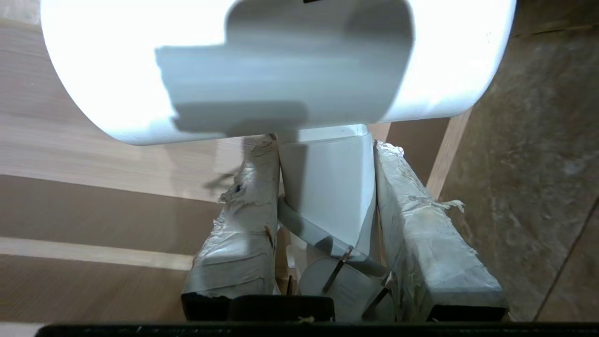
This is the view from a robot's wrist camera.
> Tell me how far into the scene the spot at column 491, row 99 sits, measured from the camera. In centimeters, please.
34.5 centimetres.
